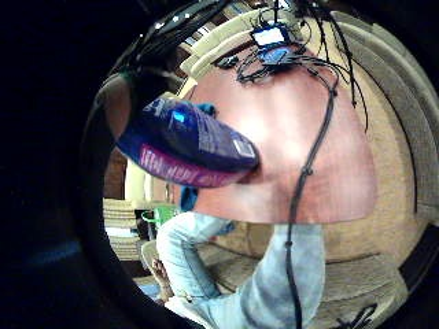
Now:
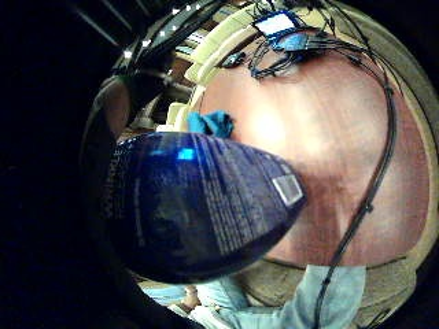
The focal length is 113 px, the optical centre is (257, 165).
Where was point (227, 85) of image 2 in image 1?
[216, 83]
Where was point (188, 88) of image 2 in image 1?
[180, 79]
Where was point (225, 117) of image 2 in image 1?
[211, 108]
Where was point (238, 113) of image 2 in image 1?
[220, 107]
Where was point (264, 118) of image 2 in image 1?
[239, 112]
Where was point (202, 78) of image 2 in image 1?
[195, 72]
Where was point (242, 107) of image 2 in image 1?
[224, 103]
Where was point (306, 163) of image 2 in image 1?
[261, 142]
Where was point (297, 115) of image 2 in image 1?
[261, 111]
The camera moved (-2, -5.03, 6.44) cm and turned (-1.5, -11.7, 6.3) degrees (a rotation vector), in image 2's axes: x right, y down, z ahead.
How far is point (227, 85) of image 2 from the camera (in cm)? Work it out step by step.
Match in image 1: (216, 83)
Lens distortion: too large to triangulate
Depth by eye ~ 33.3 cm
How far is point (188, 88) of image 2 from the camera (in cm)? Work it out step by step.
Match in image 1: (180, 79)
Lens distortion: too large to triangulate
Depth by eye ~ 308.4 cm
